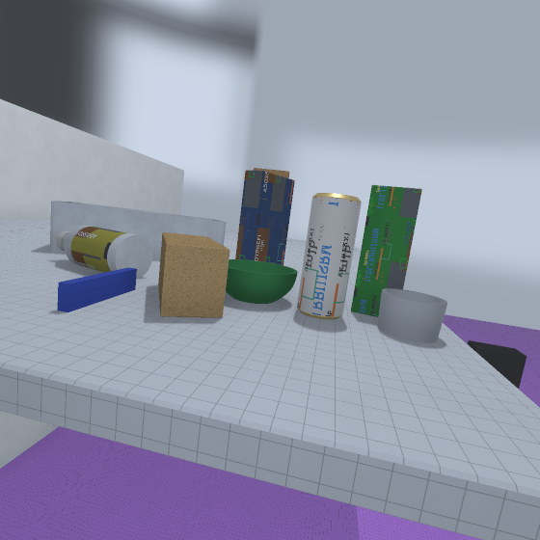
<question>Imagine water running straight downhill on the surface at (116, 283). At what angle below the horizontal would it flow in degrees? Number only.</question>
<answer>90</answer>
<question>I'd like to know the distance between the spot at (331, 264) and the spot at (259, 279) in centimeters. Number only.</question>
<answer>7.8</answer>
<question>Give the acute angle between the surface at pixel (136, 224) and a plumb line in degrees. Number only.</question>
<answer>0</answer>
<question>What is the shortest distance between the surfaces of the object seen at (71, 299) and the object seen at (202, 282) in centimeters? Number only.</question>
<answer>2.6</answer>
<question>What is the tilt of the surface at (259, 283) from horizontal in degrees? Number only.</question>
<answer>79</answer>
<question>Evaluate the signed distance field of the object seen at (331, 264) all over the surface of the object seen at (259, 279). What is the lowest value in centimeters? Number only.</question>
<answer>1.0</answer>
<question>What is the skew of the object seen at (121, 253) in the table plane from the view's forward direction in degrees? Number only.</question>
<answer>62</answer>
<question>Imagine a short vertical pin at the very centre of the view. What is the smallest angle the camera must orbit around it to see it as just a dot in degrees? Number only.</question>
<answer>82</answer>
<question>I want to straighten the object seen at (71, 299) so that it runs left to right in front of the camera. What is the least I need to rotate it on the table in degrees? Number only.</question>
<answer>81</answer>
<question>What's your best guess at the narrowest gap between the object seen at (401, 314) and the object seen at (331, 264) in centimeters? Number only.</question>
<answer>3.6</answer>
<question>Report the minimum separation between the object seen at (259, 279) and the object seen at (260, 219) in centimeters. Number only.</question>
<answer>5.6</answer>
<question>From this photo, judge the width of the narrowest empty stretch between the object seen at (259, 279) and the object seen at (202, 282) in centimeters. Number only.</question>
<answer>0.5</answer>
